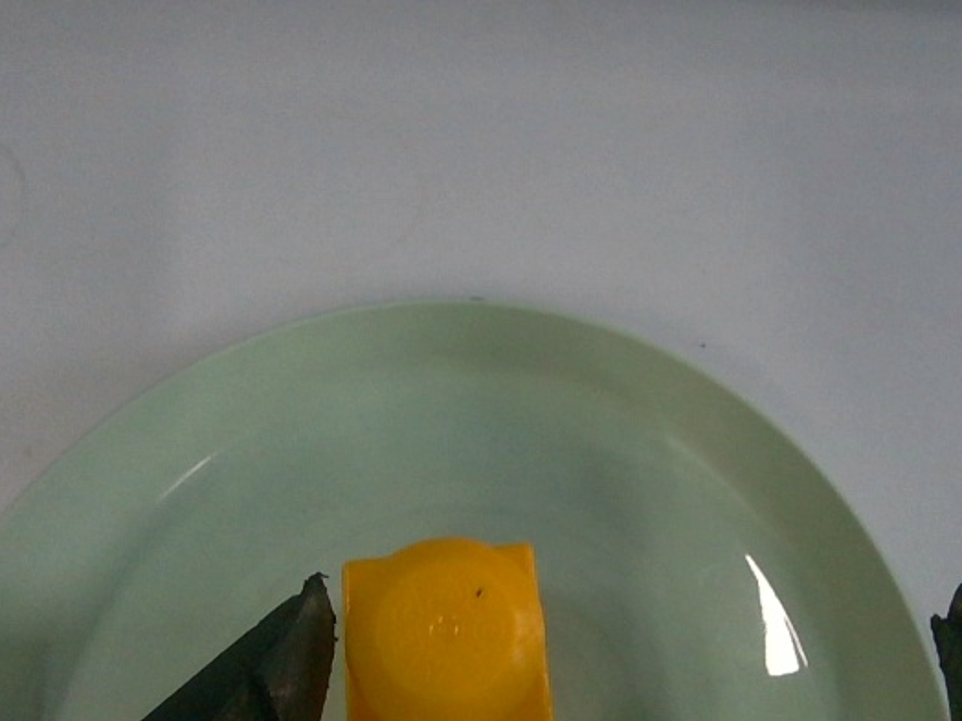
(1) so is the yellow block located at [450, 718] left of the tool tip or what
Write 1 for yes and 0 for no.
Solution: 1
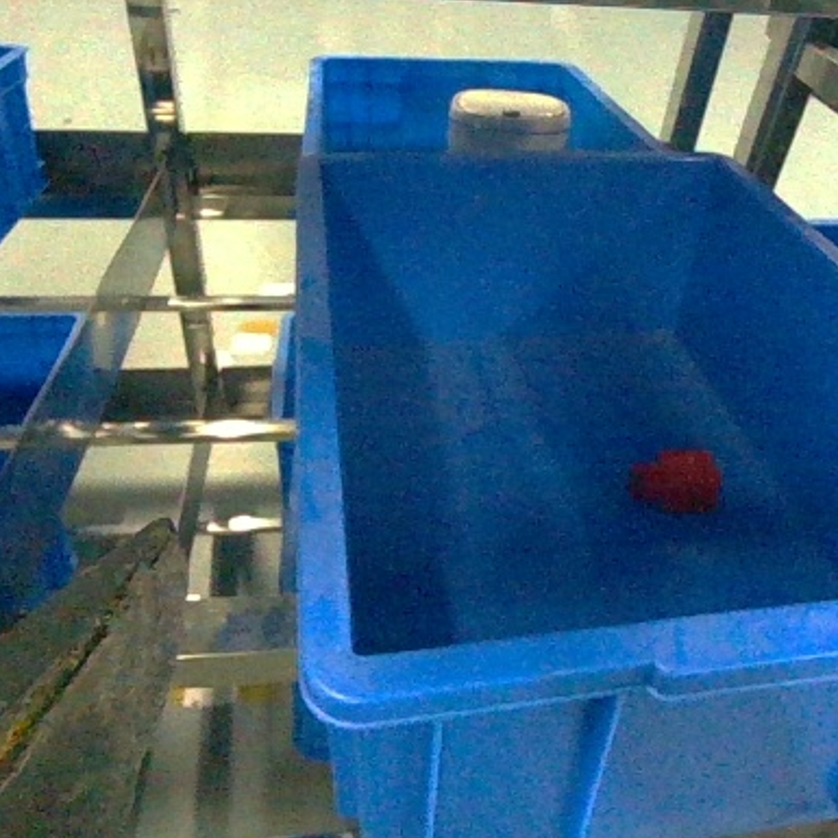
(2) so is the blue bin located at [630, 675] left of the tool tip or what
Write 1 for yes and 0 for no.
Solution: 0
